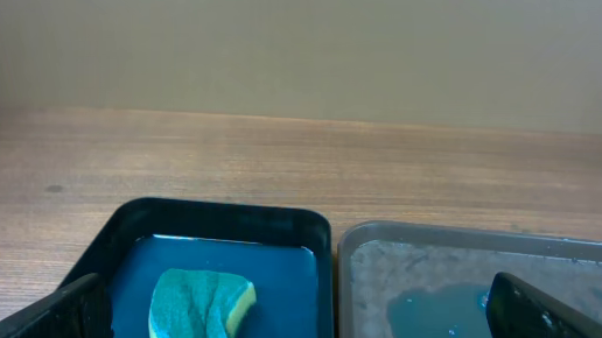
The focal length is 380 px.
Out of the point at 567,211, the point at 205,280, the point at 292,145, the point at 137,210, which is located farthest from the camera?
the point at 292,145

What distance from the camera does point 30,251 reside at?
33.1cm

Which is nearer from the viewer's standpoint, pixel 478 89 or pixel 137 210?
pixel 137 210

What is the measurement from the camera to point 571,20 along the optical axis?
542 millimetres

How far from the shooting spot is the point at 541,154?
1.829 feet

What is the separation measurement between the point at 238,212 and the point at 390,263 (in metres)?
0.143

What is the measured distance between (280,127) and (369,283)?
319 mm

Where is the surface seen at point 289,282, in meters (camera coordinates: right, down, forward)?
(-0.009, 0.094, 0.316)

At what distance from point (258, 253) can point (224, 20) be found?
0.353 meters

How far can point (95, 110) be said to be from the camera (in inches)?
23.44

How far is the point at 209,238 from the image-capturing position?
351 mm

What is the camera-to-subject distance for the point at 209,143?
1.714 feet

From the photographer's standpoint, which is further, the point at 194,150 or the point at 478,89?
the point at 478,89

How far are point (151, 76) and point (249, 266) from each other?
384 millimetres

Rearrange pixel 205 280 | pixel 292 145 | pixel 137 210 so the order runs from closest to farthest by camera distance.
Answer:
pixel 205 280, pixel 137 210, pixel 292 145

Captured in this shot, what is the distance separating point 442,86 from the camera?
23.35 inches

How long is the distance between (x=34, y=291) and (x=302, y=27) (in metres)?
0.442

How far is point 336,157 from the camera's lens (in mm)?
508

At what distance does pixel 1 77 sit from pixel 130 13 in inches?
9.32

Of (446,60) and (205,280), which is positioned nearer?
(205,280)

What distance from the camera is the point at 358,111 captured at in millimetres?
613

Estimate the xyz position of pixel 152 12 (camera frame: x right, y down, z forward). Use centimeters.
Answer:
(-21.0, -22.2, 52.7)

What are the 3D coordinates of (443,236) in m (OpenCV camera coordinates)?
(0.138, 0.064, 0.365)
